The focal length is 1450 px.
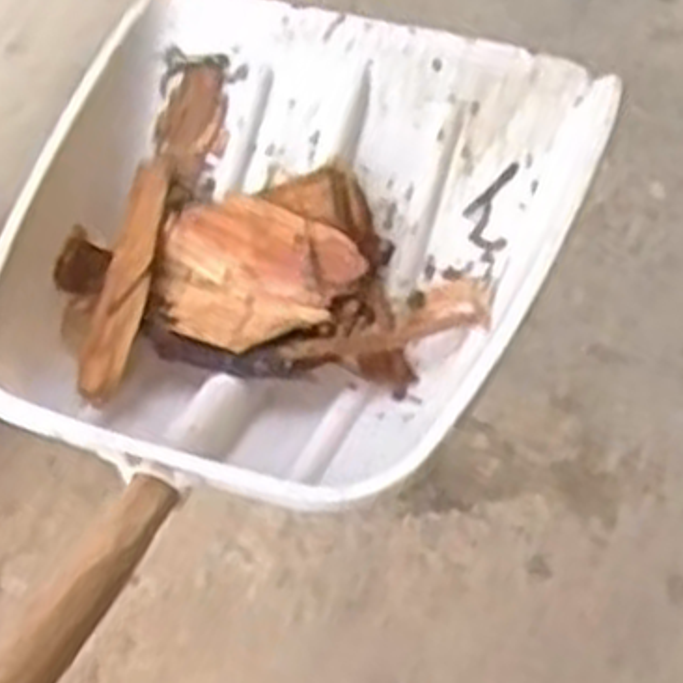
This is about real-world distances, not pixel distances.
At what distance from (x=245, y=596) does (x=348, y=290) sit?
0.404 meters

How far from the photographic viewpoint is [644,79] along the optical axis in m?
1.384

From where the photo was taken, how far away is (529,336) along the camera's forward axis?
4.334 feet

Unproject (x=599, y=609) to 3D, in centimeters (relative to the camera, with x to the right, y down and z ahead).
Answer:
(21.8, 22.7, 124.2)

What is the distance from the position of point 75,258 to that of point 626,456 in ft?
1.795

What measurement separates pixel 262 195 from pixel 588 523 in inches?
18.29

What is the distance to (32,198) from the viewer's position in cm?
97.1

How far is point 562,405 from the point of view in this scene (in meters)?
1.303

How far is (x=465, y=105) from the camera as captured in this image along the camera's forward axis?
1.015m

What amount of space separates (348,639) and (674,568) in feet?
0.928

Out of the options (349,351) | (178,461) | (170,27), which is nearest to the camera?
(178,461)

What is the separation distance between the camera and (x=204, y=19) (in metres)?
1.068

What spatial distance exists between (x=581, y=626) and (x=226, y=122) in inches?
20.71

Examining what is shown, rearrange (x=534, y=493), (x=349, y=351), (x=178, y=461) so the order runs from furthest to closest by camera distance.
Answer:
(x=534, y=493)
(x=349, y=351)
(x=178, y=461)

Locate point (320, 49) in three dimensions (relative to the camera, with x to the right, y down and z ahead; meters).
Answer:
(-0.016, -0.209, 1.044)

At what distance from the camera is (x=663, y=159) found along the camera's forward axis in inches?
53.80

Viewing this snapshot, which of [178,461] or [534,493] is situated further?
[534,493]

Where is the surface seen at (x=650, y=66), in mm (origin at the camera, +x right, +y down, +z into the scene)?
(287, -257, 1386)

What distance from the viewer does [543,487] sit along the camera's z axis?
4.195ft

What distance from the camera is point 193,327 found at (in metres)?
0.960

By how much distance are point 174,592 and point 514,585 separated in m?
0.295

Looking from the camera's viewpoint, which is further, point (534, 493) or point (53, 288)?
point (534, 493)
